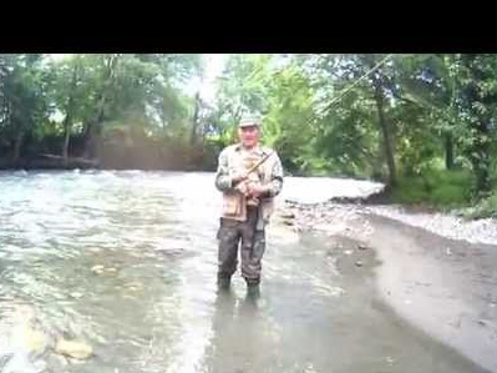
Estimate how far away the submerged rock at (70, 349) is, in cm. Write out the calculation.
Endpoints: (53, 345), (93, 352)
Actual size ≈ 21.6 cm
Size in the image = √((93 − 53)² + (352 − 345)²) = 41 px
Focal length ≈ 580 px
Distance = focal length × actual size / size in the image = 580 × 21.6 / 41 = 305.6 cm
